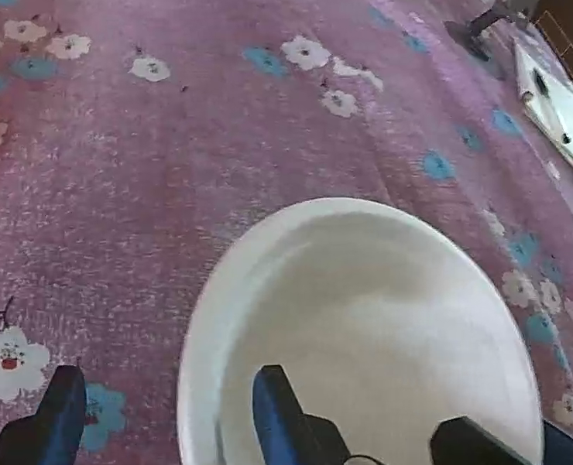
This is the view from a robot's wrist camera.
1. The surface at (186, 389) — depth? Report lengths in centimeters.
About 10 cm from the camera.
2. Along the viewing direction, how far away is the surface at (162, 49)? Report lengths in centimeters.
Approximately 22 cm.
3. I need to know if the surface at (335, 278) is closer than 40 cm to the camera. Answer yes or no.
Yes
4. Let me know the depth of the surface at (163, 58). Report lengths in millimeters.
Maybe 215 mm.
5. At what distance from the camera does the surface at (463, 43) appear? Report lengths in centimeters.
Roughly 43 cm from the viewpoint.
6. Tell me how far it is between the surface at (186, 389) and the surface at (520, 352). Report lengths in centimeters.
~13 cm
